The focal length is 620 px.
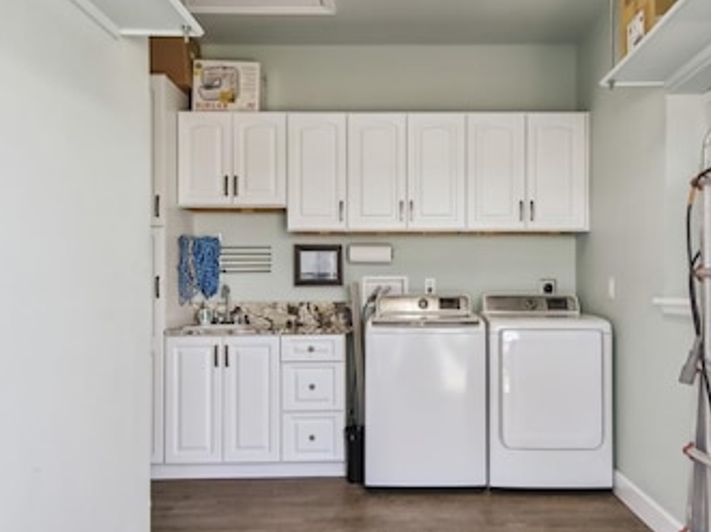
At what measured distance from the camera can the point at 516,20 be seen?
12.0 ft

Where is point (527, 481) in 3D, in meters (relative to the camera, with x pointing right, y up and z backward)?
(0.92, -1.15, -3.22)

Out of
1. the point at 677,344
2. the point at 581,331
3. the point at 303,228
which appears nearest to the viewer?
the point at 677,344

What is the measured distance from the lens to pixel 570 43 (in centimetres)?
403

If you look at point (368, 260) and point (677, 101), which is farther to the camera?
point (368, 260)

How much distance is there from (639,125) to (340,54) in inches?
81.2

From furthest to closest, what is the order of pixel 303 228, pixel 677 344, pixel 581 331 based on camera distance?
pixel 303 228
pixel 581 331
pixel 677 344

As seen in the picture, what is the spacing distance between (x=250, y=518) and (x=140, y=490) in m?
0.83

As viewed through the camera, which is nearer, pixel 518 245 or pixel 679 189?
pixel 679 189

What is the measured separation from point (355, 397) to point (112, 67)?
247 cm

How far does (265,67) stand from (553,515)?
3.22m

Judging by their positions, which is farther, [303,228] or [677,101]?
[303,228]

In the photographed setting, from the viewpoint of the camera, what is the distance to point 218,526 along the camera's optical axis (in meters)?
2.92

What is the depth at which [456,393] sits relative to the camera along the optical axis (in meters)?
3.33

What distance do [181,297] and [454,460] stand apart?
193 cm

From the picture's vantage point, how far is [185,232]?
4065mm

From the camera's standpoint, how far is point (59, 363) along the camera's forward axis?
1.84 m

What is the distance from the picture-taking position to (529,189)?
374 centimetres

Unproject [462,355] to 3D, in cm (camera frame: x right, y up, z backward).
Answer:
(59, -49, -334)

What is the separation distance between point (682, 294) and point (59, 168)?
235 centimetres

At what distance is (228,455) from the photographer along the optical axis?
3610mm

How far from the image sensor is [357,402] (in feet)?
12.8

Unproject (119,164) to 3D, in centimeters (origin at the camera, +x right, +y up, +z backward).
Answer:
(-80, 35, -223)
